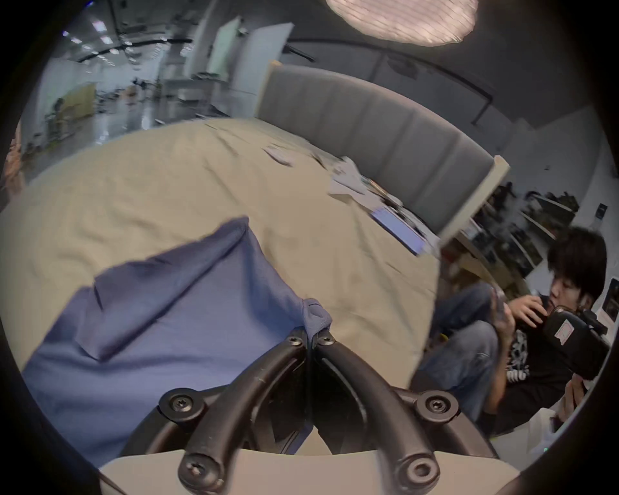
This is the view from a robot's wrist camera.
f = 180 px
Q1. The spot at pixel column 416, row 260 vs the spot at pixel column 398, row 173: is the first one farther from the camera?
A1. no

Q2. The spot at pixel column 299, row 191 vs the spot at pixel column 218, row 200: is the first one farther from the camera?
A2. yes

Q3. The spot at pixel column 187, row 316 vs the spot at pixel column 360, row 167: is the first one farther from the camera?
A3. no

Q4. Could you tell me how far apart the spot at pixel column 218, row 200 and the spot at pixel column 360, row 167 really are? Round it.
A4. 53 cm

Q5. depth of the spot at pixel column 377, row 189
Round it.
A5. 60 cm

